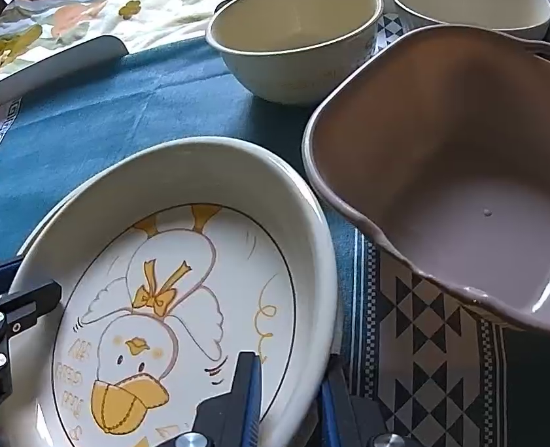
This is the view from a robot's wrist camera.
[request] Point 301,389 is less than 6 cm from camera, true?
[reply] No
[request] Range to the mauve squarish bowl seen at 499,191, in cm? Leave out the unit.
[reply] 19.2
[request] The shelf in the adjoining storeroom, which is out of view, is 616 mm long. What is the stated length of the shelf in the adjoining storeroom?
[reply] 616 mm
[request] Does the gap between the lens and point 497,435 exceed 22 cm?
[reply] No
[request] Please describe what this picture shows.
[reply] The picture shows a white dish decorated with a cartoon duck, a mauve squarish bowl and cream bowls on a patterned cloth, with dark gripper parts at the edges of the view.
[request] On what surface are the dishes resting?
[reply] A blue cloth with geometric patterning
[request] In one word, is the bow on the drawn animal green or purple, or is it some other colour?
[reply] Yellow
